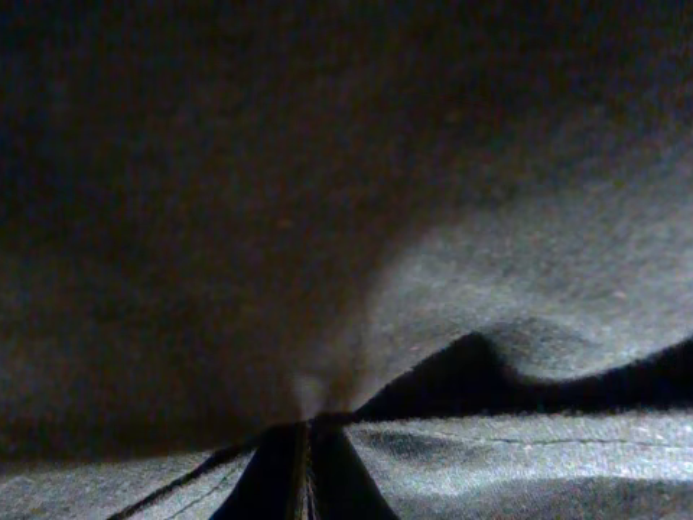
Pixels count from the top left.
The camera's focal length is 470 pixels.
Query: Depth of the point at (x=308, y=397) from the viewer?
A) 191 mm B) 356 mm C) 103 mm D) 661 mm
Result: C)
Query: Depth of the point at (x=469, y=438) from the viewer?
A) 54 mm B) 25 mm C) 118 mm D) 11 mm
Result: C)
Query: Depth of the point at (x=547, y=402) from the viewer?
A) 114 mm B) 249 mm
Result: A)
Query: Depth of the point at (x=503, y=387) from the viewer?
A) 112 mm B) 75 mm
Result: A)
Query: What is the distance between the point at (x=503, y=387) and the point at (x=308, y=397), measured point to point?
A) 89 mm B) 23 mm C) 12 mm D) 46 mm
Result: D)
